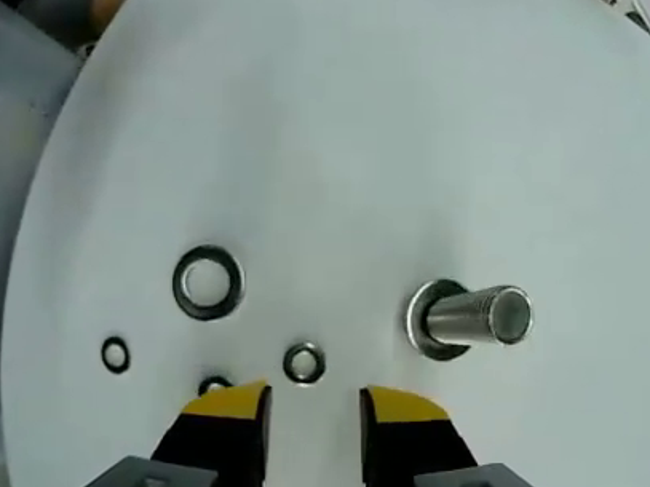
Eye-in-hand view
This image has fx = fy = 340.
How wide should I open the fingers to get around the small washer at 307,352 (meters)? Approximately 0.02 m.
